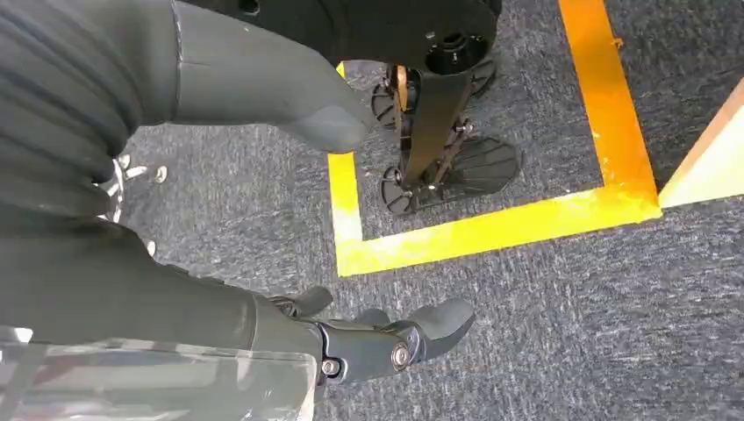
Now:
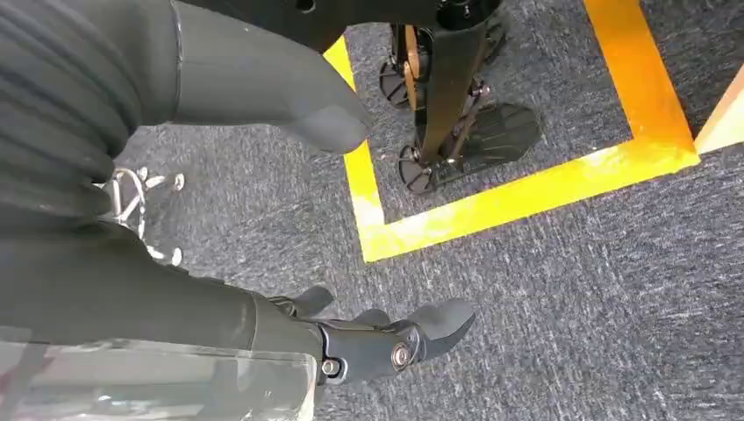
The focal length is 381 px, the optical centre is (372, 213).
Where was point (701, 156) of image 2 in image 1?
[663, 210]
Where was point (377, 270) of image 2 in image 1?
[350, 285]
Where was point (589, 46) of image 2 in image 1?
[572, 93]
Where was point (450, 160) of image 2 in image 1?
[431, 187]
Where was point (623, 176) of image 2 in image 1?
[591, 221]
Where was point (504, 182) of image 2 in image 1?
[481, 213]
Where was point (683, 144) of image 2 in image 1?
[648, 196]
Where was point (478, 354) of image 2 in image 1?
[439, 378]
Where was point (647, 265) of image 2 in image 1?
[605, 308]
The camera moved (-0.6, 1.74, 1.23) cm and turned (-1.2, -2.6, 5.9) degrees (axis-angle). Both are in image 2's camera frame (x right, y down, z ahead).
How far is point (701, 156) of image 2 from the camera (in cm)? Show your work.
In image 1: (663, 210)
Lens distortion: small
Corrected for the turn = (663, 210) rotated by (1.2, 2.6, -5.9) degrees = (689, 170)
Disparity in y = 170 - 156 = 14 px
Pixels from centre = 170 - 213 = -43 px
Depth = (focal length * move down - pixels from centre * move ahead) / disparity = (381 * 1.74 - (-43) * 1.23) / 14 = (662.94 - (-52.89)) / 14 = 715.83 / 14 = 51.1 cm
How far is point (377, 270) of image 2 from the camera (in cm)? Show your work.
In image 1: (350, 285)
Lens distortion: small
Corrected for the turn = (350, 285) rotated by (1.2, 2.6, -5.9) degrees = (374, 278)
Disparity in y = 278 - 270 = 8 px, too small to triangulate
Estimated depth: about 74.2 cm
